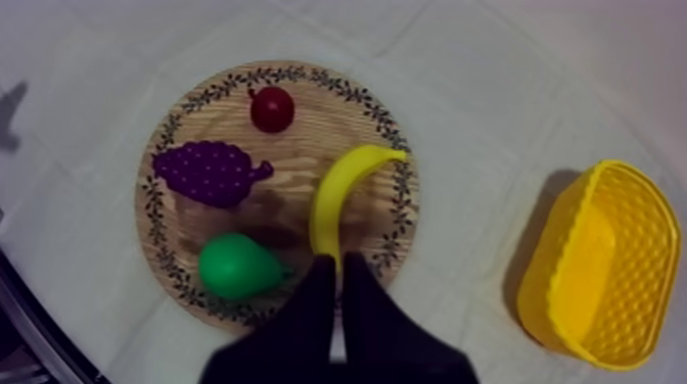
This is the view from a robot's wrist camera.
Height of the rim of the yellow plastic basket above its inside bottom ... 105 mm
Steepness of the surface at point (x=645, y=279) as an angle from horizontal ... 74 deg
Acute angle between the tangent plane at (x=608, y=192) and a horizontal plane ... 82 deg
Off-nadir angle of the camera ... 15 deg
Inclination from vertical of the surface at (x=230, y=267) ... 79 deg
